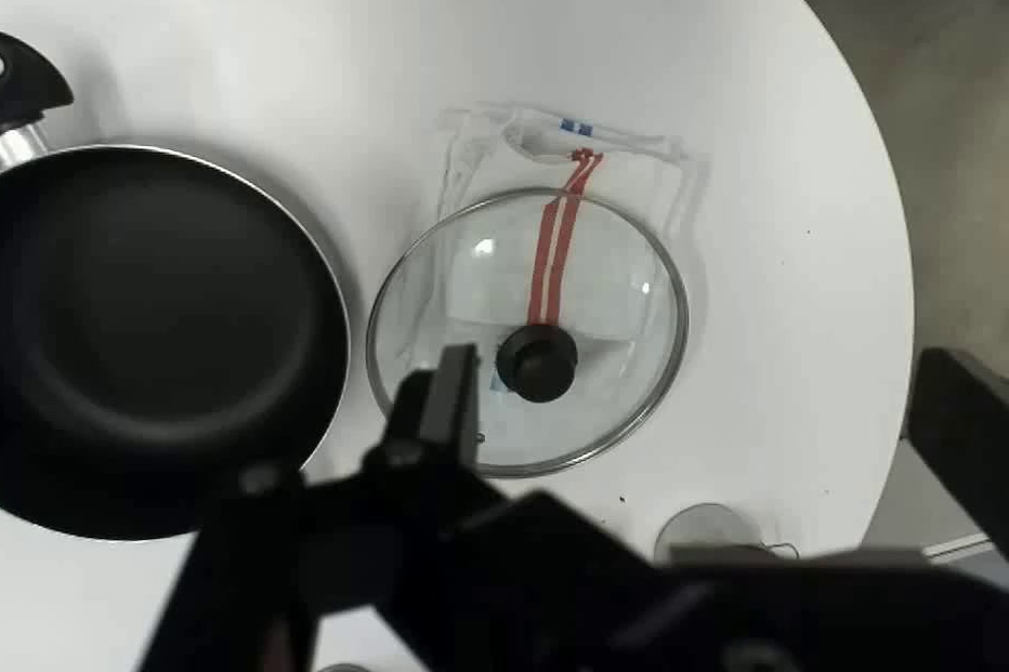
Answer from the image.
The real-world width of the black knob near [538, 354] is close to 60 millimetres.
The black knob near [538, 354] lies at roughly 580 millimetres from the camera.
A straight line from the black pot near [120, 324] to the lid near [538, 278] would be 298 millimetres long.
